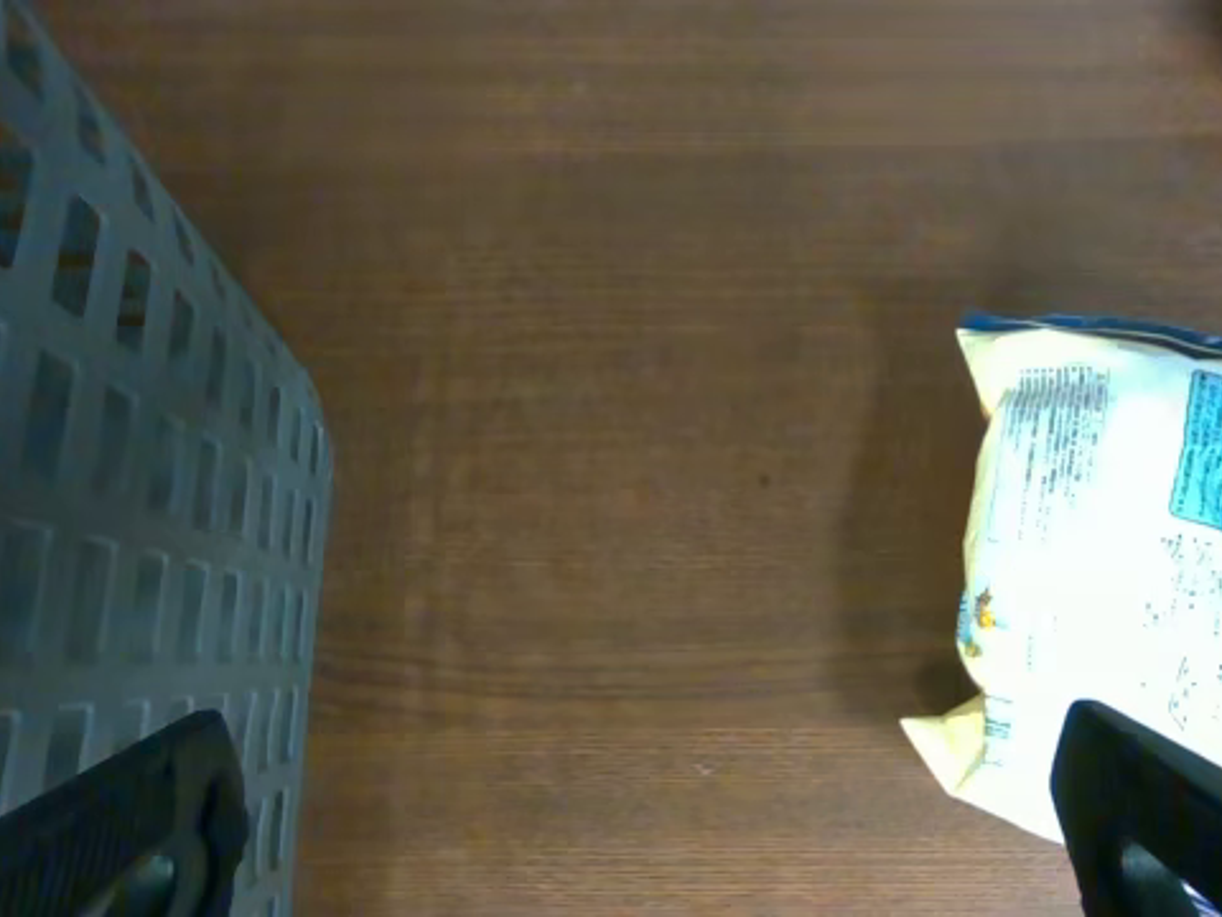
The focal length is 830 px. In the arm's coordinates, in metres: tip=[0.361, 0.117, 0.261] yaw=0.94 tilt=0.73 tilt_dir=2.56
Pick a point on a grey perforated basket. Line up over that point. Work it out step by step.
Grey perforated basket: at (85, 449)
Spot straight below the gripper: (679, 705)
Gap right in the image: about -0.130 m
Gap up in the image: about 0.057 m
Image right, in the arm's axes = (cos(yaw), sin(yaw)) = (cos(0.94), sin(0.94)) = (0.590, 0.808)
Image up, in the arm's axes = (-sin(yaw), cos(yaw)) = (-0.808, 0.590)
Move = gap right * image right + gap up * image up = -0.130 * (0.590, 0.808) + 0.057 * (-0.808, 0.590) = (-0.123, -0.071) m
New position = tip + move = (0.361, 0.117) + (-0.123, -0.071) = (0.238, 0.046) m
Distance to move = sqrt((-0.123)^2 + (-0.071)^2) = 0.142 m
Lined up to begin with (within 0.02 m)? 0.142 >= 0.02, so no
